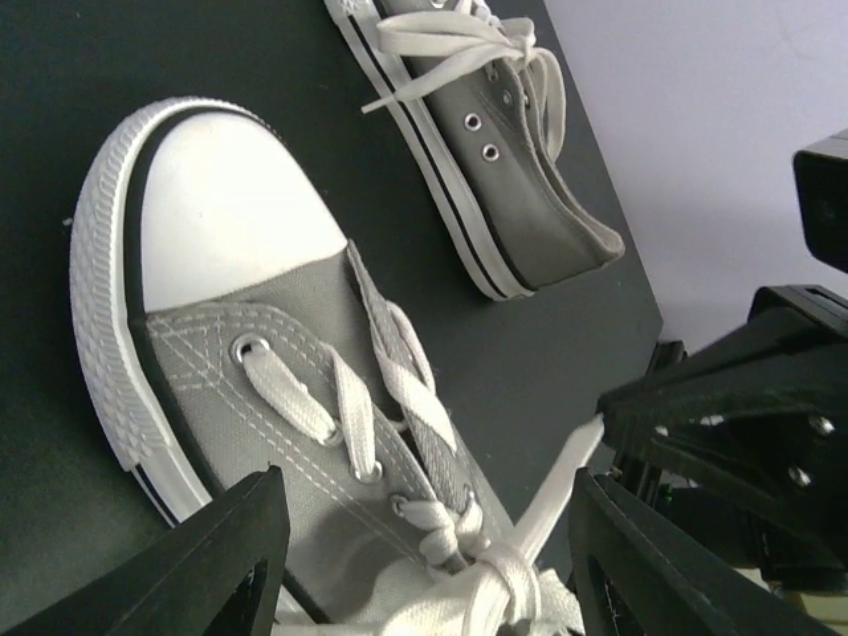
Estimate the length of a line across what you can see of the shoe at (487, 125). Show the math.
Actual size ≈ 8.6 cm
Edges: (412, 153), (564, 98)
Apparent size = √((564 - 412)² + (153 - 98)²) = 162 px
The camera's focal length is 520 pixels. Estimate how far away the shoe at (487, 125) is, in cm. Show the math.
Depth = focal length × actual size / apparent size = 520 × 8.6 / 162 = 27.6 cm
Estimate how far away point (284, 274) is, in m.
0.142
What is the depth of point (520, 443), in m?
0.302
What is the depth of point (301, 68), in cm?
23.2
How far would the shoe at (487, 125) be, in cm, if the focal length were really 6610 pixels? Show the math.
Depth = focal length × actual size / apparent size = 6610 × 8.6 / 162 = 350.9 cm
